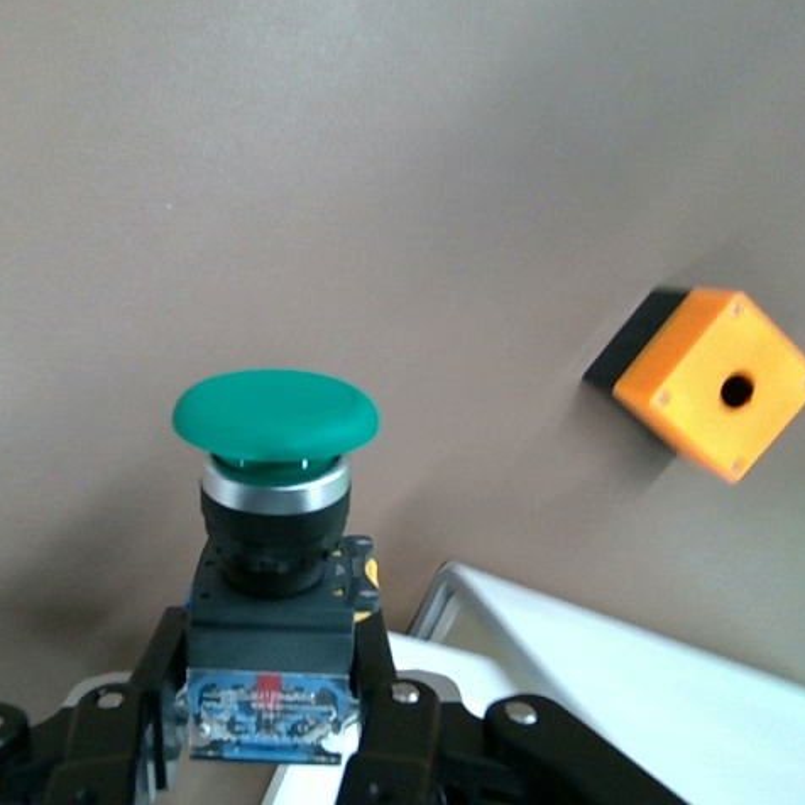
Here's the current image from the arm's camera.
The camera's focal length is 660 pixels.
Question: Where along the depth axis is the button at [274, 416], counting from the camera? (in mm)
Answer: Around 119 mm

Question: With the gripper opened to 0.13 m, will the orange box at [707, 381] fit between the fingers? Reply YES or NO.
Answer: YES

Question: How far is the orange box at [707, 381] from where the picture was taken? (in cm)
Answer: Around 33.8 cm

